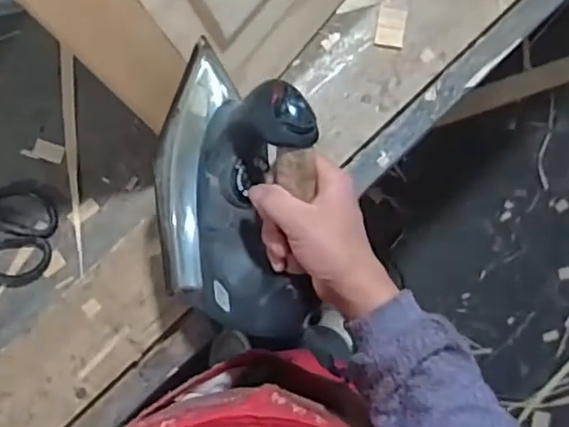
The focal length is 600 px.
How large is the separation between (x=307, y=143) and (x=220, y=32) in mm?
171

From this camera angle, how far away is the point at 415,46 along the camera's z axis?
66.0 cm

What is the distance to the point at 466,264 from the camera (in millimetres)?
1560

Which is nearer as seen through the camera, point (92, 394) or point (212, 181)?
point (212, 181)

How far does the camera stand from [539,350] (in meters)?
1.524

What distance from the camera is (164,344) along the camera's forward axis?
629 millimetres

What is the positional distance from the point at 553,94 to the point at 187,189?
1.342 meters

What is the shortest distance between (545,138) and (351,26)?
1.120 meters

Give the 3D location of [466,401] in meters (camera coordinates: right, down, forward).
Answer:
(0.125, 0.129, 0.417)

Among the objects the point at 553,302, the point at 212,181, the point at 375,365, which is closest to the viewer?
the point at 375,365

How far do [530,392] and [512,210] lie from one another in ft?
1.510

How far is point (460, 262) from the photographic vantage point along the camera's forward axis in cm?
155.5

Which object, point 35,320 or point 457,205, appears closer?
point 35,320

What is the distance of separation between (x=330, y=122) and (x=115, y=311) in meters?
0.302

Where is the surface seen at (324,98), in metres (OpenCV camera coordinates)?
(0.043, -0.125, 0.654)

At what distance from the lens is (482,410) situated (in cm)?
41.6

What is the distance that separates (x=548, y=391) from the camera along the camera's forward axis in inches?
59.76

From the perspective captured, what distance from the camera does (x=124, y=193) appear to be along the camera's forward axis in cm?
65.7

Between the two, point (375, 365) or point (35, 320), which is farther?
point (35, 320)

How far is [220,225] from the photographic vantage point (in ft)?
1.663

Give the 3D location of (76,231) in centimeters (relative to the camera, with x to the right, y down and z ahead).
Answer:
(-22.4, 1.9, 64.9)

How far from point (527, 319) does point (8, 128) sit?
132.4 cm

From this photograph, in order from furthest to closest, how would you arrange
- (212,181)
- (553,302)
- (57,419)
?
(553,302) > (57,419) > (212,181)
